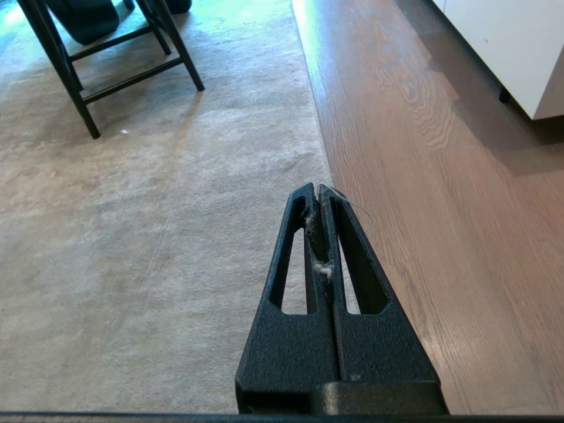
**Report the depth value at the spot at (x=394, y=181). Report lengths in mm. No need to be exact. Format: JSON**
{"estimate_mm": 973}

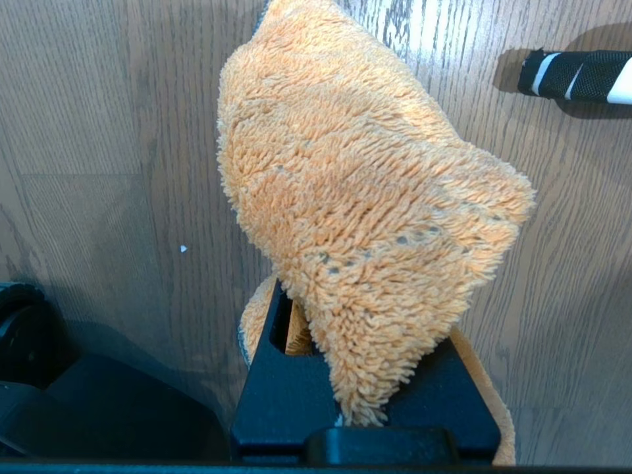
**Report the depth value at the spot at (x=220, y=253). Report lengths in mm. No need to be exact. Format: JSON**
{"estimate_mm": 449}

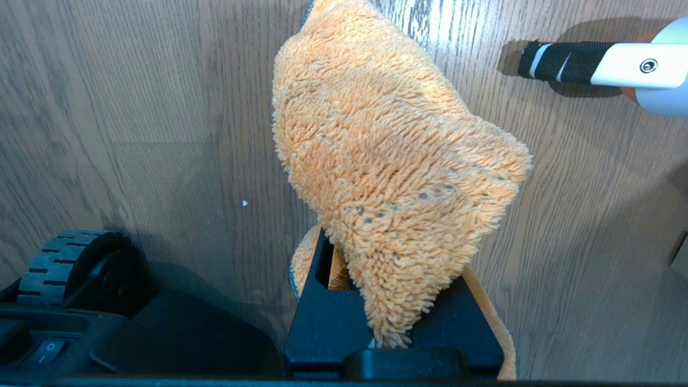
**Report the depth value at the spot at (x=542, y=183). Report lengths in mm. No need to be exact. Format: JSON**
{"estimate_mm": 431}

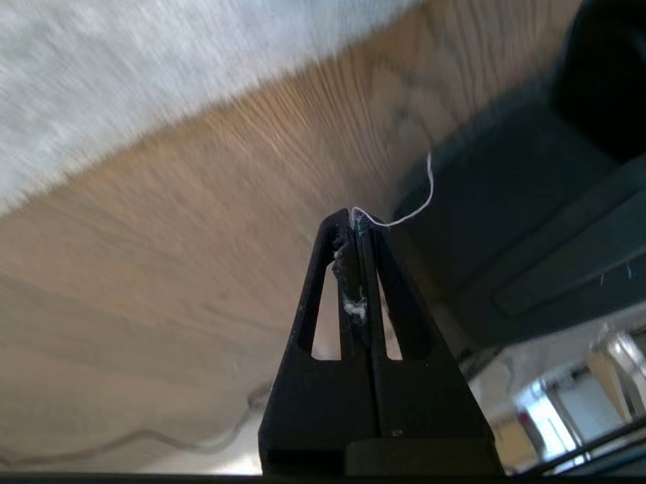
**Report the depth value at the spot at (x=157, y=225). Report lengths in mm. No need to be exact. Format: JSON**
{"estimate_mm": 441}

